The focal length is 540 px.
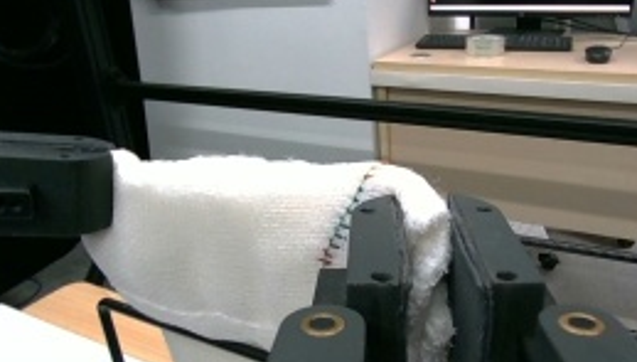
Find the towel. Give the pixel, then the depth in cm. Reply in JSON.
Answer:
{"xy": [227, 237], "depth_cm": 15.2}

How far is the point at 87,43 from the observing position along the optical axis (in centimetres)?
151.1

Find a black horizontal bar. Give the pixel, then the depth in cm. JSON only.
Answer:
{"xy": [596, 124], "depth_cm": 90.4}

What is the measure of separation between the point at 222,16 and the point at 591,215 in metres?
1.19

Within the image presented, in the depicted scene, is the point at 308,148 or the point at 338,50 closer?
the point at 338,50

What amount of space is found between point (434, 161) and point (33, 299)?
1438mm

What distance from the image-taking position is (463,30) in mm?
1794

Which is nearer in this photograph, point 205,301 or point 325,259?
point 325,259

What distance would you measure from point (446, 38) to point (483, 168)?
42.8 centimetres

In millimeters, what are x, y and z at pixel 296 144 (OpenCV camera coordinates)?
(-63, -112, 1673)

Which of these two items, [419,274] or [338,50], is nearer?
[419,274]

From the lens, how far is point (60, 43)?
161.7 cm

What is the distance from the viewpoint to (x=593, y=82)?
3.785ft

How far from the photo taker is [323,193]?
0.436ft

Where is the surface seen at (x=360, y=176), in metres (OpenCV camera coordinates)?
(0.010, -0.001, 0.129)

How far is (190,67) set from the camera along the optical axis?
1.79m

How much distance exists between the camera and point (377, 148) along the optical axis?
1519 millimetres

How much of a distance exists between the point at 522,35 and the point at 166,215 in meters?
1.64

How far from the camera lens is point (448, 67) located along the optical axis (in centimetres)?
135.6
